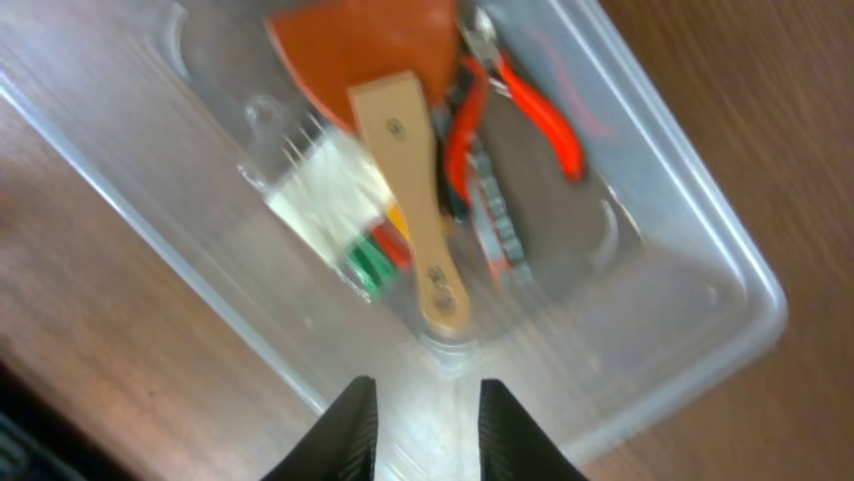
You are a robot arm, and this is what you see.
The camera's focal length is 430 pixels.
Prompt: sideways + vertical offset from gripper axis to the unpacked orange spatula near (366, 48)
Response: left: 30 mm / up: 68 mm

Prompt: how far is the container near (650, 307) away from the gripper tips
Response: about 234 mm

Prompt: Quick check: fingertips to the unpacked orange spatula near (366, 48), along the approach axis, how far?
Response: about 169 mm

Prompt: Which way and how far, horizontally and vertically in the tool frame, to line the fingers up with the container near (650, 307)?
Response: right: 145 mm / down: 84 mm

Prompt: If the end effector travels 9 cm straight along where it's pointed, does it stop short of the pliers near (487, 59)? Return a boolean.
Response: true

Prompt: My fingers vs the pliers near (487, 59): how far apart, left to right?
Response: right: 34 mm

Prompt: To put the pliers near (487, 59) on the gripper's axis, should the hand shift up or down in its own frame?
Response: up

